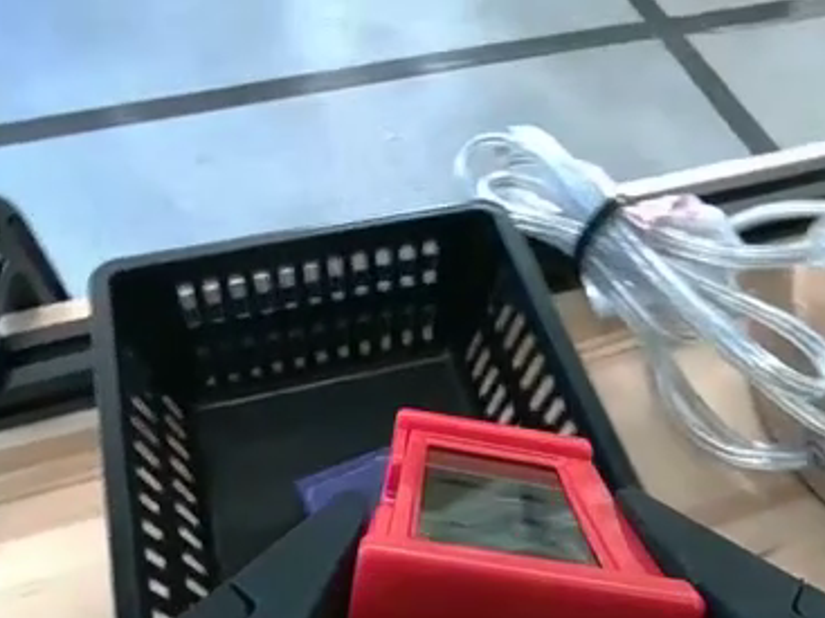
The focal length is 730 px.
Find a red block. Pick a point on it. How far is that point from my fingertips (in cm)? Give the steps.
Where the fingertips would meet: at (483, 534), depth ≈ 11.0 cm
Red block: at (522, 567), depth ≈ 7.0 cm
Ahead = object depth - fingertip depth = 7.0 - 11.0 = -4.0 cm
Right of the fingertips ≈ 0.0 cm
Down from the fingertips ≈ -0.4 cm
Distance = sqrt(ahead^2 + right^2 + down^2) = sqrt((-4.0)^2 + 0.0^2 + (-0.4)^2) = 4.0 cm
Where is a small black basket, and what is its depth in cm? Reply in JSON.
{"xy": [178, 367], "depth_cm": 20.7}
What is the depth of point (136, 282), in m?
0.18
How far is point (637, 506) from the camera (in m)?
0.10
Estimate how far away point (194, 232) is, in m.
1.40
